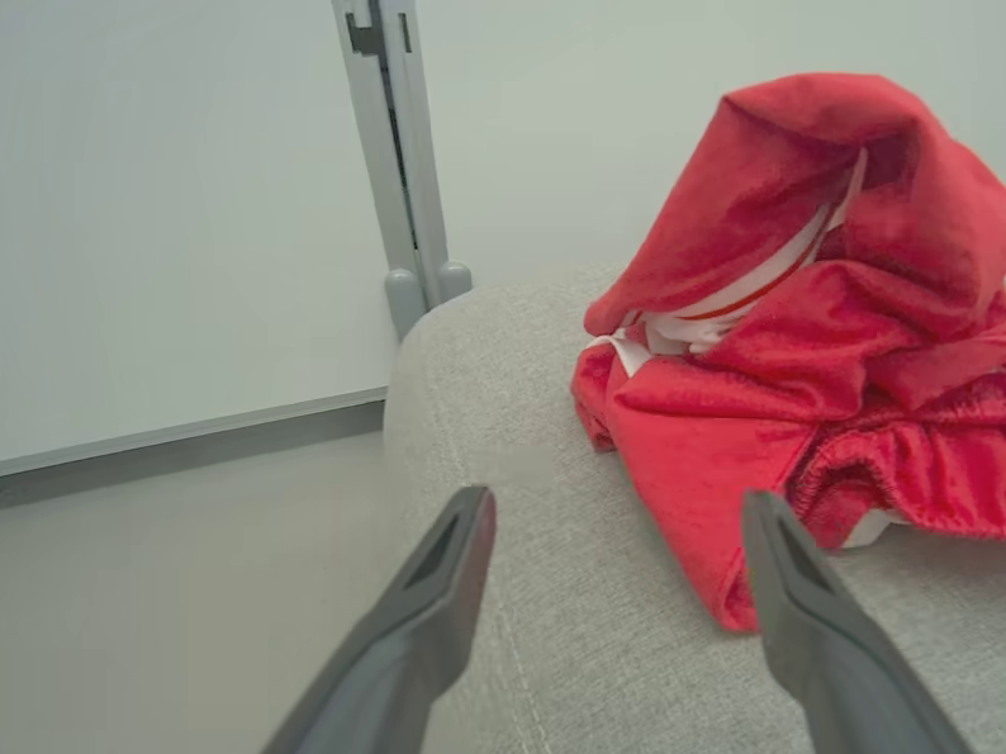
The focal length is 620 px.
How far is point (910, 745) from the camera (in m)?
0.06
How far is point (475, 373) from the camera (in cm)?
36.8
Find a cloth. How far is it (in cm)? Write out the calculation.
Location: (810, 369)
Opposite edges: (669, 545), (1003, 281)
Size in the image = √((1003 - 669)² + (545 - 281)²) = 426 px
Physical size ≈ 13.4 cm
Distance from the camera = focal length · physical size / size in the image = 620 · 13.4 / 426 = 19.5 cm
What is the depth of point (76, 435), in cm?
74.3
